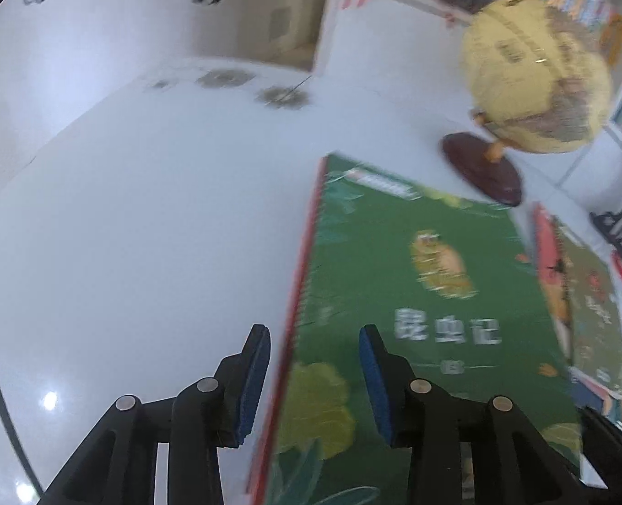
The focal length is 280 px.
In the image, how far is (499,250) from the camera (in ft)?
0.589

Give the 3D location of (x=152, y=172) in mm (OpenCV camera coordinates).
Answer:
(-146, -74, 223)

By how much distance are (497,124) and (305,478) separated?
0.344 meters

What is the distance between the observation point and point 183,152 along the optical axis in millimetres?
244

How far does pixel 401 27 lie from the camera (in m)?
0.296

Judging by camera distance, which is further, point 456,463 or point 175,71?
point 175,71

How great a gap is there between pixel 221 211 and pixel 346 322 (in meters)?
0.133

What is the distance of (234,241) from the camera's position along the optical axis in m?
0.194

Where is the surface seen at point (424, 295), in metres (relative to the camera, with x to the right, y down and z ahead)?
(0.063, 0.024, 0.146)

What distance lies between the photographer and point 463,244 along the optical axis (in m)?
0.176

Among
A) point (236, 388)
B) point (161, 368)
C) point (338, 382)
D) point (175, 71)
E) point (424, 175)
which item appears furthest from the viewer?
point (175, 71)

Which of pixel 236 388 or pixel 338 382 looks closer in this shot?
pixel 236 388

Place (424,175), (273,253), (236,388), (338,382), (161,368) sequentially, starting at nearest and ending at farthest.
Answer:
(236,388), (338,382), (161,368), (273,253), (424,175)

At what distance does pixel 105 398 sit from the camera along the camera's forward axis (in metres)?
0.116

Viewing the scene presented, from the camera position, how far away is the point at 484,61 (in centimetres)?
18.6

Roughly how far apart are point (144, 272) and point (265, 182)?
123 millimetres

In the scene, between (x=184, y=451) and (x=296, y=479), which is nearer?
(x=184, y=451)

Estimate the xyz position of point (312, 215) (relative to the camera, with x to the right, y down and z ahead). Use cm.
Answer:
(0.1, -2.2, 16.7)

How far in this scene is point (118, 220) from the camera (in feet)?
0.619

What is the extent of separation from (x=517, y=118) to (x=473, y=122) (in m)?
0.212

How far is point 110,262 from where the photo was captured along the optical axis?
16.7 centimetres

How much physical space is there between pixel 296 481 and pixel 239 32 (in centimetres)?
240.7
